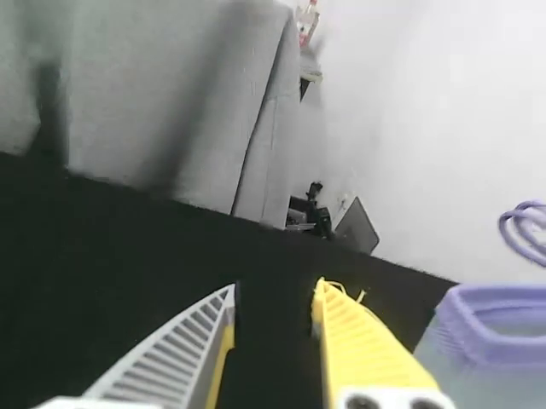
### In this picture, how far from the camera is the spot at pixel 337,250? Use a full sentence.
The z-distance from the camera to the spot at pixel 337,250 is 47.4 cm.

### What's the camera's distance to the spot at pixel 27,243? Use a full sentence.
The picture puts the spot at pixel 27,243 at a depth of 33.0 cm.

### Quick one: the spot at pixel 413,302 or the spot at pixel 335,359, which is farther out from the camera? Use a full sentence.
Of the spot at pixel 335,359 and the spot at pixel 413,302, the camera is farther from the spot at pixel 413,302.

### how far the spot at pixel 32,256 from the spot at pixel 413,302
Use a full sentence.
A straight line from the spot at pixel 32,256 to the spot at pixel 413,302 would be 39.5 cm long.

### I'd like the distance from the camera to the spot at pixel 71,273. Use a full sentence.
The distance from the camera to the spot at pixel 71,273 comes out to 32.4 cm.

